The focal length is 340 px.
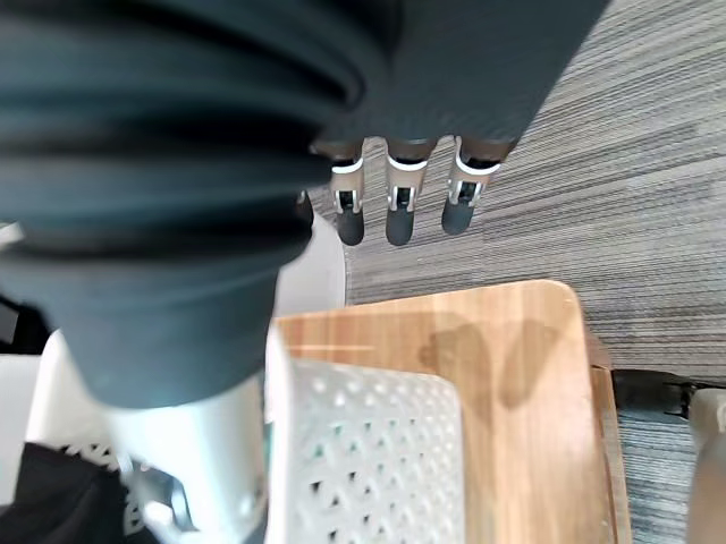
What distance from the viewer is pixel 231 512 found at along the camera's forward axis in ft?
0.274

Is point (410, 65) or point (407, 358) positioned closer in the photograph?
point (410, 65)

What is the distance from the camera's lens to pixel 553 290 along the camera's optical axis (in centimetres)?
20.0

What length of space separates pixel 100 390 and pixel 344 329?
23.0 cm

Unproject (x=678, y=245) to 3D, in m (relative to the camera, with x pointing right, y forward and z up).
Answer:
(0.560, 0.583, 0.069)

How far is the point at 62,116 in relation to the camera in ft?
0.134

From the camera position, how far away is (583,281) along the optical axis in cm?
65.4

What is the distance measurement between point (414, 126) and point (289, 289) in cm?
72.6

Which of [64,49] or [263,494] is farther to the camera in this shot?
[263,494]

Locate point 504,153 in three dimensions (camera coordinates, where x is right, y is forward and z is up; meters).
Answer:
(0.050, 0.114, 0.044)

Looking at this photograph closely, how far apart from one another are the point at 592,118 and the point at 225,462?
888 millimetres

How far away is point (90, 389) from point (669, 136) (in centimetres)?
87.9

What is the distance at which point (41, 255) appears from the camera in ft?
0.157

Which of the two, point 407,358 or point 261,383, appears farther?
point 407,358

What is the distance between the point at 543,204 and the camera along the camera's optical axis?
0.719m

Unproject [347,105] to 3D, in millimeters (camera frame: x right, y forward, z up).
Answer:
(-1, 64, 34)

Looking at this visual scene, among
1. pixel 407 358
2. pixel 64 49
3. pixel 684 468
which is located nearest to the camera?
pixel 64 49

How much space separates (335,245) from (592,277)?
23.76 inches

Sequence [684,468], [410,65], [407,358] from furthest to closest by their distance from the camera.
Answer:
[684,468] → [407,358] → [410,65]

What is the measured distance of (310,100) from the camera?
0.055 metres

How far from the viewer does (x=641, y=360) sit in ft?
1.935

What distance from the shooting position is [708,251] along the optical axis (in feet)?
1.836

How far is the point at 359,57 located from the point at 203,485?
9.2 centimetres
